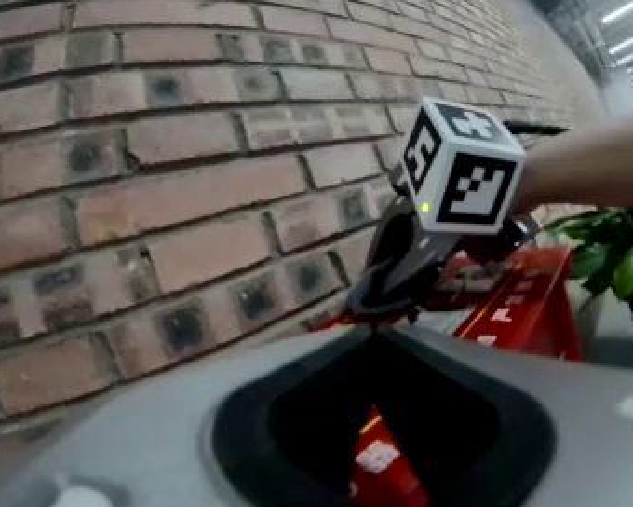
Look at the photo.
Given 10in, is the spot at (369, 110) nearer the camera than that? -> no
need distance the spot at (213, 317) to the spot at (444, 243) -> Just about 8.5in.
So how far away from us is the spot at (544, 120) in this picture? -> The depth is 32.9in.
